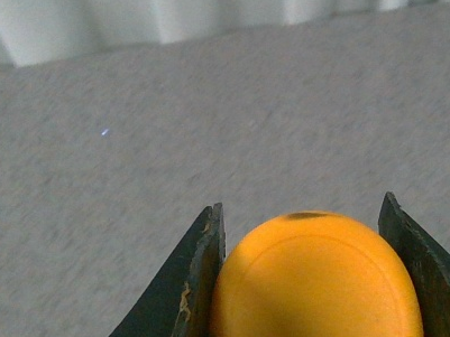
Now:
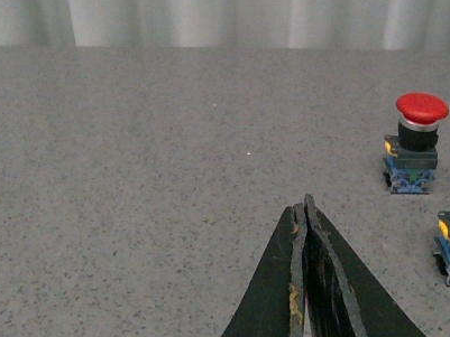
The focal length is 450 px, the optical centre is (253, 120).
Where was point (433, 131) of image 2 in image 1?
hidden
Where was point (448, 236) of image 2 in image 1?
out of view
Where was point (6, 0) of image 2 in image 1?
out of view
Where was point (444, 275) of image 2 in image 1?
out of view
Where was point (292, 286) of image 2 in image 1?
on the gripper
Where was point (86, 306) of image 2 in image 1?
out of view
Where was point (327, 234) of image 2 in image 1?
on the gripper
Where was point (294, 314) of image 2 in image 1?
on the gripper
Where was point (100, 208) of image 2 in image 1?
out of view
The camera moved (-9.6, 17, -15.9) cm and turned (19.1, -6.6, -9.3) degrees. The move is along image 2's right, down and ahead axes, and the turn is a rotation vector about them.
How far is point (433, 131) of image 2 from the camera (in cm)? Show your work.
Match in image 1: hidden, so can't triangulate
Depth by eye ≈ 33.3 cm
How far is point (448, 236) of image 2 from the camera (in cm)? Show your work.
Match in image 1: out of view, so can't triangulate
Depth by eye ≈ 27.0 cm
